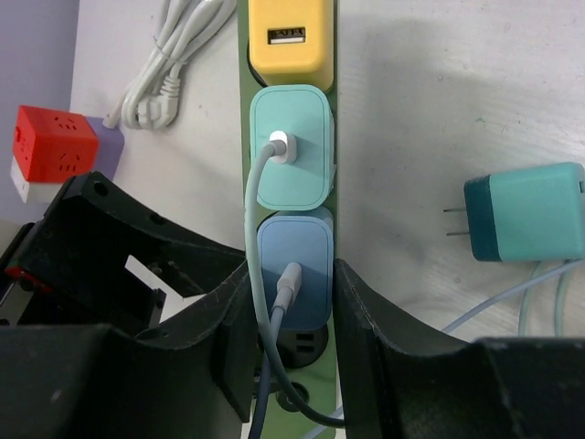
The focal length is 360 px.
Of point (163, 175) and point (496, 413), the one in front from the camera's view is point (496, 413).
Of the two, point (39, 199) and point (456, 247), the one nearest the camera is point (456, 247).
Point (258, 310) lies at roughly 11.4 cm from the camera.
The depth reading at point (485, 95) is 18.5 cm.
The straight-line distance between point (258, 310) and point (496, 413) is 8.9 cm.
